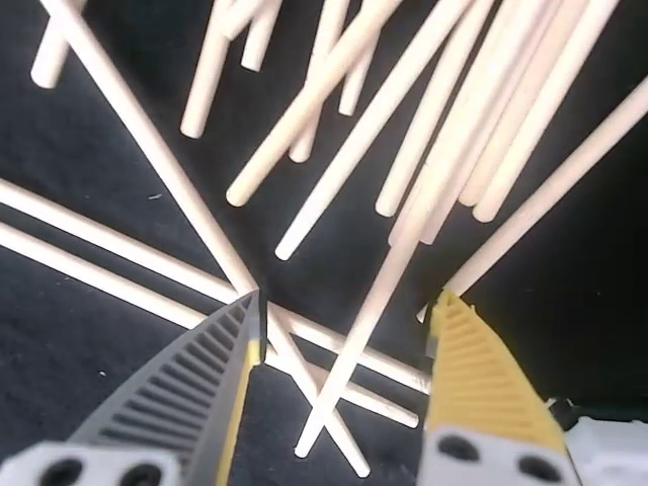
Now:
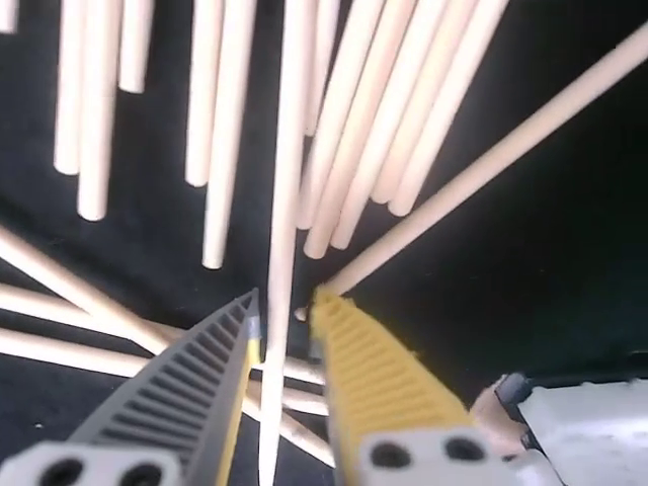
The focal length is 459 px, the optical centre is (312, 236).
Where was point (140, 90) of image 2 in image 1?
[257, 69]
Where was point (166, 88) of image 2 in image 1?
[275, 72]
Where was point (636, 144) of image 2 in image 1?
out of view
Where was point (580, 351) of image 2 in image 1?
[632, 384]
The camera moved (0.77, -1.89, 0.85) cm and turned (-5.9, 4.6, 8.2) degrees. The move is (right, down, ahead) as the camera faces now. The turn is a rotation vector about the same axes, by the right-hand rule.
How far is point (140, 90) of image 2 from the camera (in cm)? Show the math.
In image 1: (257, 69)
Lens distortion: small
Corrected for the turn = (257, 69) rotated by (5.9, -4.6, -8.2) degrees = (188, 23)
Shift in y = 23 − 90 = -67 px
Pixels from centre = 23 − 236 = -213 px
Depth = (focal length × move down − pixels from centre × move ahead) / shift = (459 × (-1.89) − (-213) × 0.85) / (-67) = (-867.51 − (-181.05)) / (-67) = -686.46 / (-67) = 10.2 cm
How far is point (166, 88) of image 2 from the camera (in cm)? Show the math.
In image 1: (275, 72)
Lens distortion: small
Corrected for the turn = (275, 72) rotated by (5.9, -4.6, -8.2) degrees = (207, 24)
Shift in y = 24 − 88 = -64 px
Pixels from centre = 24 − 236 = -212 px
Depth = (focal length × move down − pixels from centre × move ahead) / shift = (459 × (-1.89) − (-212) × 0.85) / (-64) = (-867.51 − (-180.2)) / (-64) = -687.31 / (-64) = 10.7 cm
